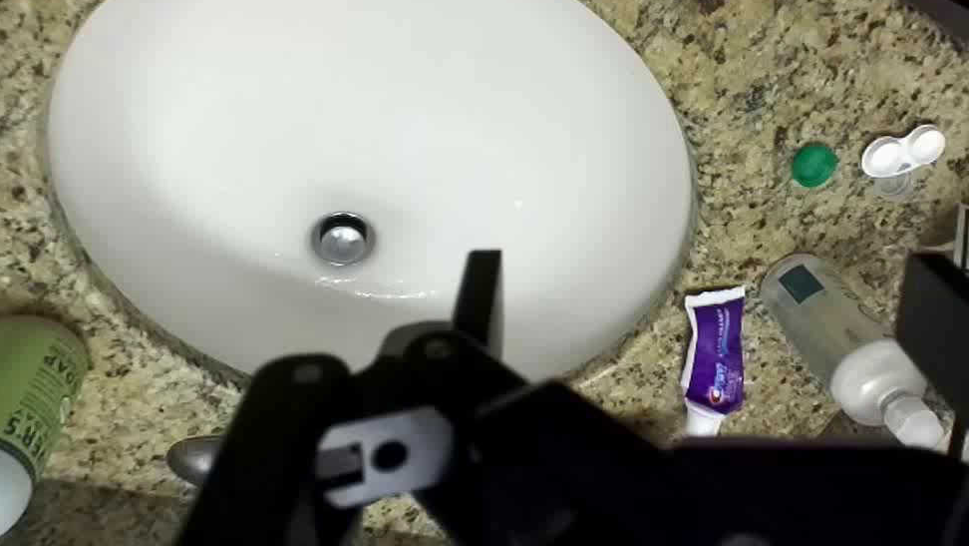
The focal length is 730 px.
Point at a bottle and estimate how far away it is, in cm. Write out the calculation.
Position in the image: (860, 364)
Endpoints: (821, 381), (883, 332)
Span in pixels = √((883 − 821)² + (381 − 332)²) = 79 px
True span ≈ 5.2 cm
Distance from the camera = focal length × true span ÷ span in pixels = 730 × 5.2 ÷ 79 = 48.1 cm
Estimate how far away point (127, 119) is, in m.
0.408
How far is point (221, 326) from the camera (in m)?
0.489
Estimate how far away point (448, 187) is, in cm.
47.2
